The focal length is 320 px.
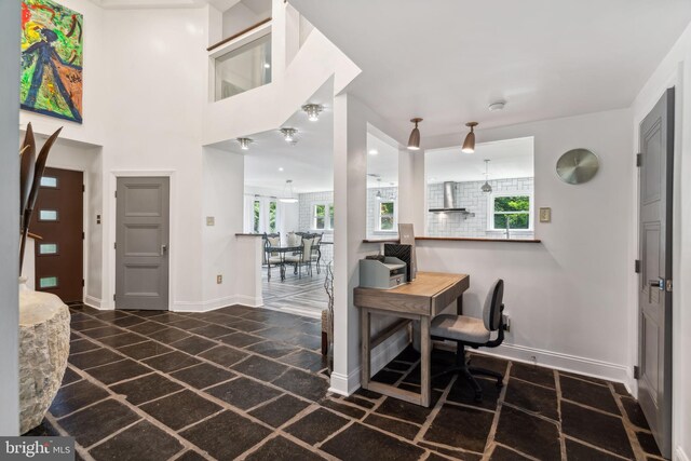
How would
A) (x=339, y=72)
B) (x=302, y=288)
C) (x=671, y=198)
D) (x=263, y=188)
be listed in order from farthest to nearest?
(x=263, y=188), (x=302, y=288), (x=339, y=72), (x=671, y=198)

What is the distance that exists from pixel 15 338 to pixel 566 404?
2829 mm

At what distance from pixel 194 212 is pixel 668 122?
15.2 ft

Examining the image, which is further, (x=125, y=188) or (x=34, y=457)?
(x=125, y=188)

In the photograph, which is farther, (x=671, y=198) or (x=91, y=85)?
(x=91, y=85)

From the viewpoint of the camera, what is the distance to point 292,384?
2430 millimetres

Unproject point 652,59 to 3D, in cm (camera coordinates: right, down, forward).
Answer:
(175, -97, 183)

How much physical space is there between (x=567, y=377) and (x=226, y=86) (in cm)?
508

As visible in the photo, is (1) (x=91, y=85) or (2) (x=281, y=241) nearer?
(1) (x=91, y=85)

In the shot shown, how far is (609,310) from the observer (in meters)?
2.60

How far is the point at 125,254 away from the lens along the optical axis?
4.46 m

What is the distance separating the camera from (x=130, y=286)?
4.48m

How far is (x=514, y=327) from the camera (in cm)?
295

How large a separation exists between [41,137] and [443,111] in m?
4.81

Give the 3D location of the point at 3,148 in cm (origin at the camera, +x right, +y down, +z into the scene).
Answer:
(-60, -14, 56)

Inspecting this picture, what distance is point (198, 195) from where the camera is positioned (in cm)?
438

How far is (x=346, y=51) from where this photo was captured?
1847 millimetres

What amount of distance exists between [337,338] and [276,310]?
238 cm

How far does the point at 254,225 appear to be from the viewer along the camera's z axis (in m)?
9.77

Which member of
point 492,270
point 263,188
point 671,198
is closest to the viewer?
point 671,198

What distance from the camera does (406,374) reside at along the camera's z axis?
266cm

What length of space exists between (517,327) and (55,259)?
5.83 metres

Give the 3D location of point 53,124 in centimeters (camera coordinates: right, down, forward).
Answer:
(-359, -130, 395)
